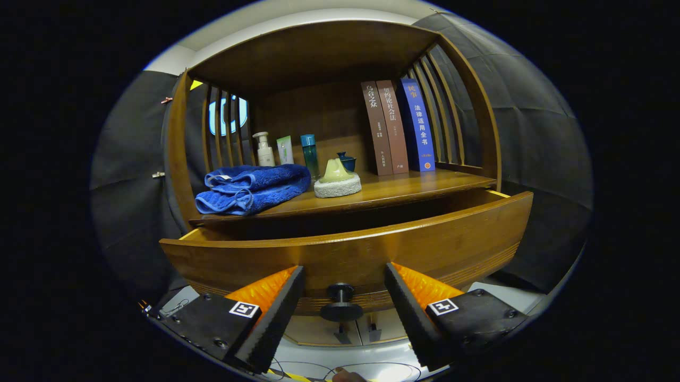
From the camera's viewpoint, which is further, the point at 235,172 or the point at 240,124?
the point at 240,124

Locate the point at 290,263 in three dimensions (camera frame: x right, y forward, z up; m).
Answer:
(-0.045, 0.133, -0.064)

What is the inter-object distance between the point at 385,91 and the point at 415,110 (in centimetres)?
8.6

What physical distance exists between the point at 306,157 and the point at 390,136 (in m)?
0.225

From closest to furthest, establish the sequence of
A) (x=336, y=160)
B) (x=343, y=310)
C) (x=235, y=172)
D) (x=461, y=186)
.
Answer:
(x=343, y=310)
(x=461, y=186)
(x=336, y=160)
(x=235, y=172)

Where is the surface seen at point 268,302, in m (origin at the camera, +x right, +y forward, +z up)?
(-0.044, 0.077, -0.070)

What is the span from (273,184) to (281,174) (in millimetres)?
25

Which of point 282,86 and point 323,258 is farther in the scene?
point 282,86

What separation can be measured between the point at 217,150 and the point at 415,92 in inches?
19.13

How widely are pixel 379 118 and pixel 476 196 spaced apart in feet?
0.888

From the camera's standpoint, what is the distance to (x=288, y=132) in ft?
1.670

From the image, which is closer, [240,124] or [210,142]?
[210,142]

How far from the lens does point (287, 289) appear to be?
9.6 cm

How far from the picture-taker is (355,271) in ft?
0.444

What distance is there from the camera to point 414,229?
0.425 ft

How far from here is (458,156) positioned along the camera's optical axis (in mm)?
295

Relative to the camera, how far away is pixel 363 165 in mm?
534

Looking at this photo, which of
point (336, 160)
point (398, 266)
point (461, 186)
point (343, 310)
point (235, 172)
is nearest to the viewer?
point (343, 310)

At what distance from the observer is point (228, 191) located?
226 millimetres

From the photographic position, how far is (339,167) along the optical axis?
25.8 cm

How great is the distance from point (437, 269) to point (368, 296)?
7.2 cm

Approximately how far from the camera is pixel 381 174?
1.245ft

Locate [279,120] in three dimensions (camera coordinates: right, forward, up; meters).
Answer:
(-0.214, 0.495, 0.295)
